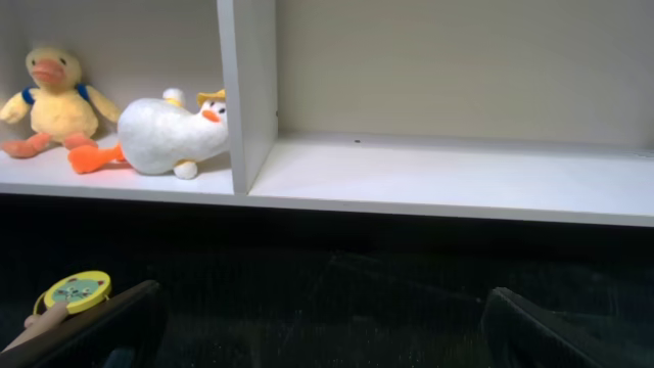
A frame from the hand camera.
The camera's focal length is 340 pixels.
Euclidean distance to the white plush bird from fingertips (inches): 10.7
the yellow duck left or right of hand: left
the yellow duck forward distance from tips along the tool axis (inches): 12.0
